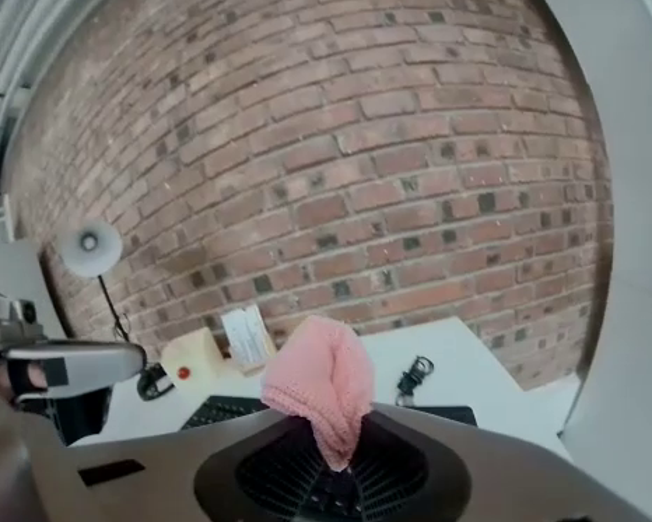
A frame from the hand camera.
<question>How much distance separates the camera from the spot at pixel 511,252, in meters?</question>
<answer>0.394m</answer>
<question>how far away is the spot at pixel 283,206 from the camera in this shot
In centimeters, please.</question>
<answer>44.7cm</answer>
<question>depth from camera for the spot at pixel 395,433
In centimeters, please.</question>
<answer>5.6cm</answer>
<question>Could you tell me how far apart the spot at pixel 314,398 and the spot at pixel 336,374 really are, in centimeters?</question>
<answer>1.9cm</answer>
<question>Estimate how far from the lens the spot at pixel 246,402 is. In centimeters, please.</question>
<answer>29.0cm</answer>
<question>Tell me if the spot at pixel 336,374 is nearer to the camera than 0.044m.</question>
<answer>no</answer>
